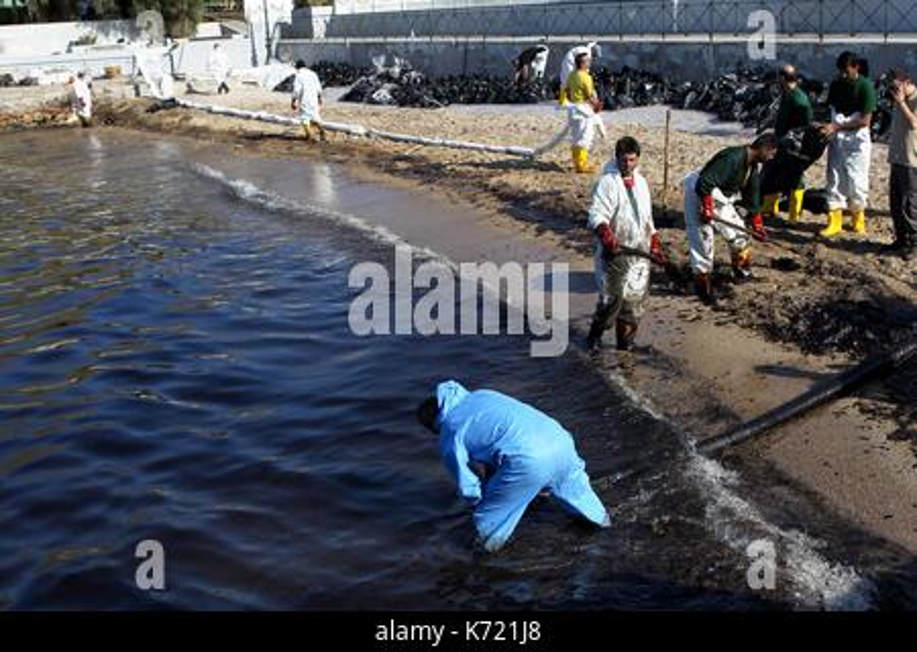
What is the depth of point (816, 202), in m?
12.441
